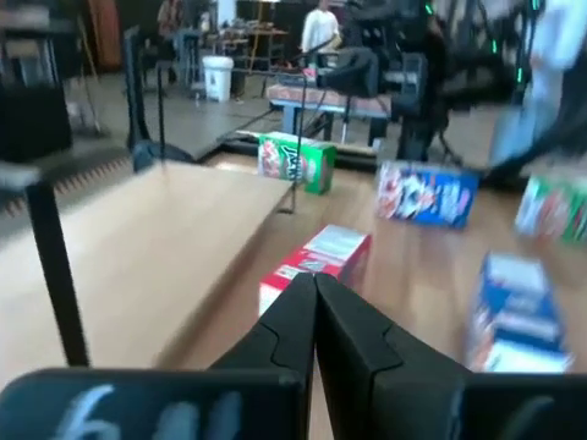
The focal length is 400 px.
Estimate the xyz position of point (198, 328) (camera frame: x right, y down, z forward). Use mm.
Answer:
(-79, 90, 326)

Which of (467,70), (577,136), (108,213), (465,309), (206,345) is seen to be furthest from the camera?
(467,70)

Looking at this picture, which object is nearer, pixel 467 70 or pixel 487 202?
pixel 487 202

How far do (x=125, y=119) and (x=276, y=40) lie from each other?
2.10 metres

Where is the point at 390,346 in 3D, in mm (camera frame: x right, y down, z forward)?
(16, 21, 66)

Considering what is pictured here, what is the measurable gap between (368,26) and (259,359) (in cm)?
57.9

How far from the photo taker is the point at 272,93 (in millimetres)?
1794

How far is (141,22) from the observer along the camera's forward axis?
16.535ft

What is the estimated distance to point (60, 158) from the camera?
10.715 ft

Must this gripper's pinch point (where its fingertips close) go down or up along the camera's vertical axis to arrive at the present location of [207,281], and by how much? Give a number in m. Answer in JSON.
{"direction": "down", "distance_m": 0.029}

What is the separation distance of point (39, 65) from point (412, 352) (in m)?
4.47

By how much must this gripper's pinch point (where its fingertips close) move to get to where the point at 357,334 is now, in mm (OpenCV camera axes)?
(5, 0, -39)

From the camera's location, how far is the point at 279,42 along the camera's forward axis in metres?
4.96

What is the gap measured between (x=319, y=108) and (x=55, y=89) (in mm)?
2603

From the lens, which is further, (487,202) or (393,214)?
(487,202)

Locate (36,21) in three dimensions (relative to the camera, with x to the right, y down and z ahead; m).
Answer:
(-2.420, -1.868, 3.625)

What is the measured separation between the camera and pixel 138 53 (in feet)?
11.26

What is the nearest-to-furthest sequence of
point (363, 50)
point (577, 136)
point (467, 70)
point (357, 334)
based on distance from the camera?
point (357, 334)
point (363, 50)
point (577, 136)
point (467, 70)

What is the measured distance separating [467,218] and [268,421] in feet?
1.94

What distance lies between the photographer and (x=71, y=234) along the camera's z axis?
363mm

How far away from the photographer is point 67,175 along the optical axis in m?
2.95

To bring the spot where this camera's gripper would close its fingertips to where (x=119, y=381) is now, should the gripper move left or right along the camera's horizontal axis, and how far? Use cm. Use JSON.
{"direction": "left", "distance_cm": 2.2}

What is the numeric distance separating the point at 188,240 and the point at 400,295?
0.21m

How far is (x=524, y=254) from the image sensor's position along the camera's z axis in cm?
48.1

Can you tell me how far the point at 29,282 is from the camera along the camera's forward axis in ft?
0.95

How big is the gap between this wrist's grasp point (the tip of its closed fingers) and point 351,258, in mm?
213
